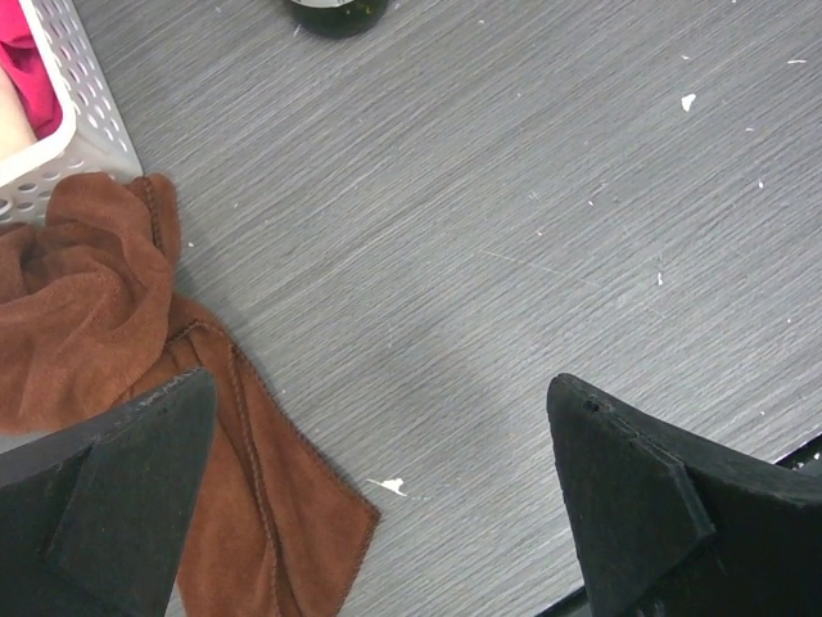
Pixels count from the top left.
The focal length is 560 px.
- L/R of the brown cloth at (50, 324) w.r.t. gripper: left
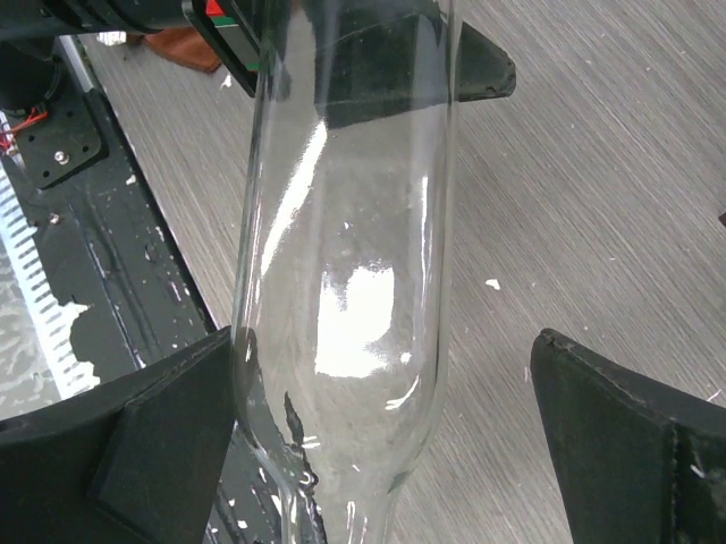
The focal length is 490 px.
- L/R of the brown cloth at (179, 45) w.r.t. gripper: left
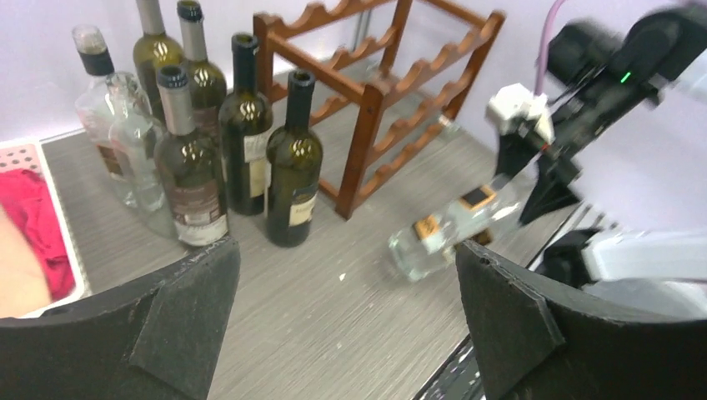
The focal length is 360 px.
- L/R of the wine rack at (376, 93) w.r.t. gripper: right
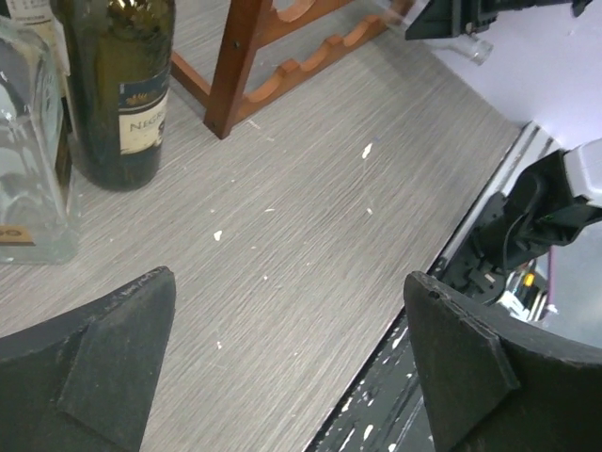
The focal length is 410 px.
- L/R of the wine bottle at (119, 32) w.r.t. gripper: left
